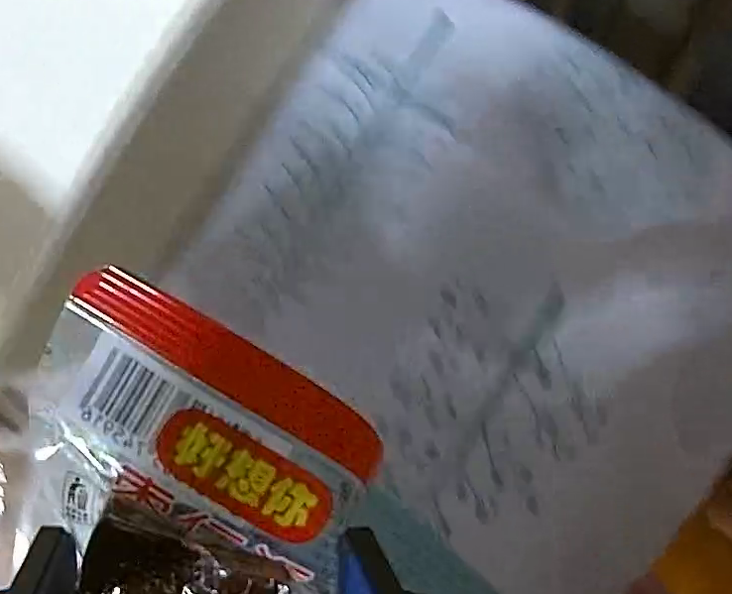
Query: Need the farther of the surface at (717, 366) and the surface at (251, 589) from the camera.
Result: The surface at (717, 366) is deeper.
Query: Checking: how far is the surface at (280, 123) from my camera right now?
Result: Depth: 11 inches.
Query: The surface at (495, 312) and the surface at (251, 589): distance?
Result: My estimate is 7 inches.
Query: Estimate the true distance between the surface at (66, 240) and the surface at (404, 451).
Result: I'd say 6 inches.
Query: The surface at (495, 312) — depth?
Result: That's 10 inches.
